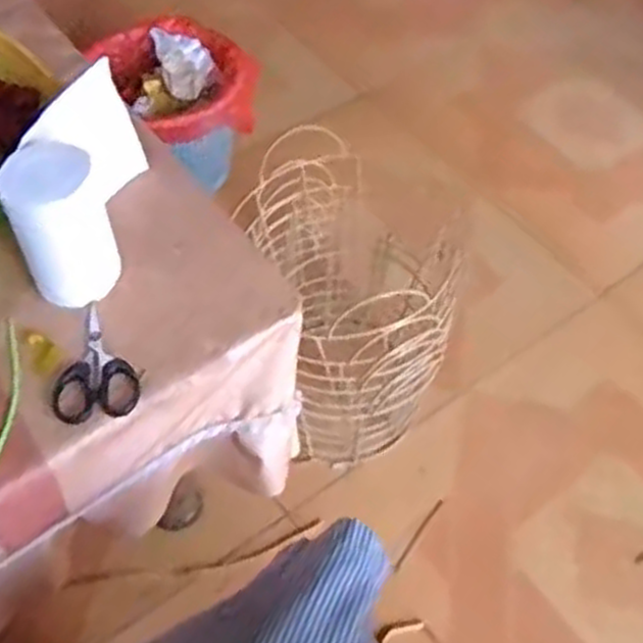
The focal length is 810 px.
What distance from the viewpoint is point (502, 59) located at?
158.2cm

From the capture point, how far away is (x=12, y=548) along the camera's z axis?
0.654 m

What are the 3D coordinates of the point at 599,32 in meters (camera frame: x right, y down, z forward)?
(0.575, -0.597, 1.618)

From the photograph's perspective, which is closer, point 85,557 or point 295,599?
point 295,599

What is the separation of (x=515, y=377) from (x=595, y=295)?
0.194 metres

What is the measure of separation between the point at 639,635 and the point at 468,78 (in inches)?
40.23

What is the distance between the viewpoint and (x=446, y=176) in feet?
4.328

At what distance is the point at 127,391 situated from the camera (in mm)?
643

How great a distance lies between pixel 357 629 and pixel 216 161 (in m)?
0.889

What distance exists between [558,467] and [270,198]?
52.6cm

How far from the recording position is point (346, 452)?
1.064 meters

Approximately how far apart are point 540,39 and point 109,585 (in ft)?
4.239

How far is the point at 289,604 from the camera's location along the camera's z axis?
20.83 inches

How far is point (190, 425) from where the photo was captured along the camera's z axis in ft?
2.311

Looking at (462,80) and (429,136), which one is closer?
(429,136)

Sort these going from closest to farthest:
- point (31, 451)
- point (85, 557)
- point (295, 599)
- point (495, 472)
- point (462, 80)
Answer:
point (295, 599) < point (31, 451) < point (85, 557) < point (495, 472) < point (462, 80)

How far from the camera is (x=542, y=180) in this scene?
4.559 feet

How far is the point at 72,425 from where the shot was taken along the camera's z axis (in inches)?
24.43

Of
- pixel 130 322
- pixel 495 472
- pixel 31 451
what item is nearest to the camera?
pixel 31 451

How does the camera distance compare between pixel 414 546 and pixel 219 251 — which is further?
pixel 414 546

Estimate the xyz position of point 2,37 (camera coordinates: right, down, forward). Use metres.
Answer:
(-0.313, -0.279, 0.779)

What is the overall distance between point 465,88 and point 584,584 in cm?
92.8

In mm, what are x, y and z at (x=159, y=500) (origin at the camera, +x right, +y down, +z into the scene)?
(-146, 161, 757)
